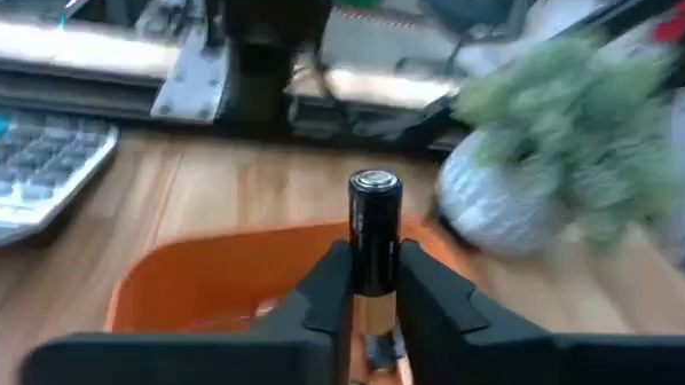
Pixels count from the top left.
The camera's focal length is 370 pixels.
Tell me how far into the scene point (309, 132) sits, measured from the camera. Somewhere near 13.0 in.
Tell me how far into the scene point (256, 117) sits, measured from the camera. 12.4 in from the camera.
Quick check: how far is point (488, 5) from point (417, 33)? Around 35.9 in, point to point.
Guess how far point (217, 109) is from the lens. It's roughly 12.4 in from the lens.
